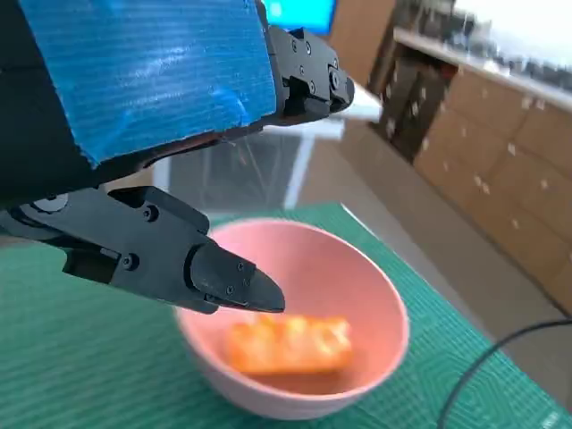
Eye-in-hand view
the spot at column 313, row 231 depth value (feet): 1.2
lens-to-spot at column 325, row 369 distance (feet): 0.9
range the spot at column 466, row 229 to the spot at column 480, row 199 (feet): 0.7
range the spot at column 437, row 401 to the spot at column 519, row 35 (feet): 8.1
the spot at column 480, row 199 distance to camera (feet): 7.1
